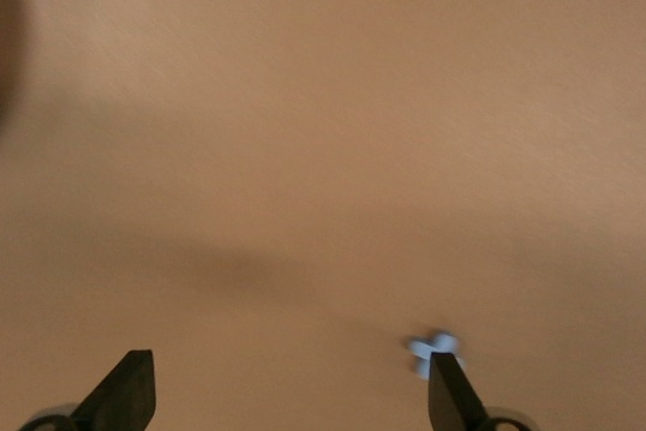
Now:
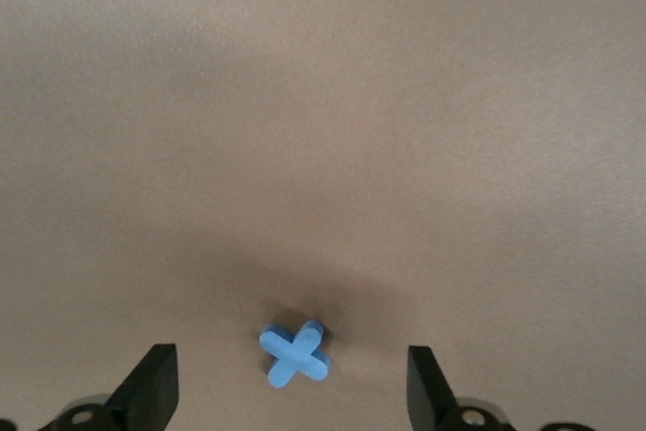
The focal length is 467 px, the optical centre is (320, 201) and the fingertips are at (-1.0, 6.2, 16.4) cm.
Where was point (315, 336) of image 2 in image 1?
[450, 341]
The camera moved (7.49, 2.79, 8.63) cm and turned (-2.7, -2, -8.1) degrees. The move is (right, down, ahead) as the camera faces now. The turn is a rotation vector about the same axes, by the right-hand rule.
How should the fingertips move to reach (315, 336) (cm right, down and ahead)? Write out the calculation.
In image 1: (450, 341)
Lens distortion: small
Without the rotation = (450, 341) rotated by (2.7, 2, 8.1) degrees = (446, 337)
Shift in x = 446 - 315 = 131 px
Pixels from centre = 446 - 320 = 126 px
Depth = (focal length × move right - pixels from centre × move ahead) / shift = (467 × 7.49 - 126 × 8.63) / 131 = (3497.83 - 1087.38) / 131 = 2410.45 / 131 = 18.4 cm
Right of the camera = (x - centre x) × depth / focal length = (315 - 320) × 18.4 / 467 = -0.2 cm
Down from the camera = (y - centre y) × depth / focal length = (336 - 201) × 18.4 / 467 = 5.3 cm
From the fingertips = (right, down, depth) - fingertips = (-0.2, 5.3, 18.4) - (-1.0, 6.2, 16.4) = (0.8, -0.9, 2.0) cm
Between the fingers? no
